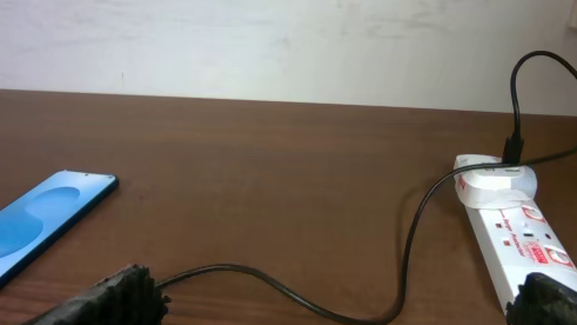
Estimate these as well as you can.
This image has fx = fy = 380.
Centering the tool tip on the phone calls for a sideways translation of 28 cm left.
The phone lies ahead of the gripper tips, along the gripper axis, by 19 cm.
